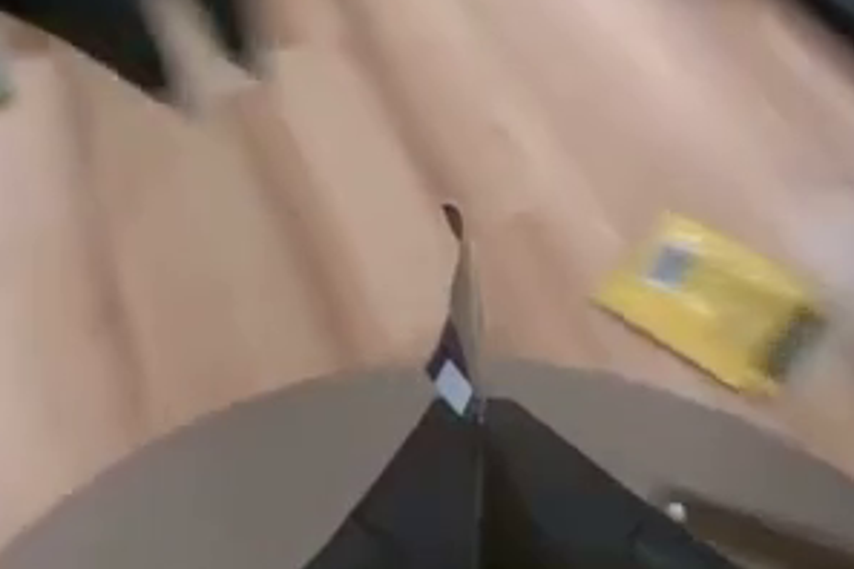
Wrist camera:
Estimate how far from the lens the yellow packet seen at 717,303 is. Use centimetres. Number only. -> 36.4
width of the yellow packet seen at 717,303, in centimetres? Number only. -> 7.3
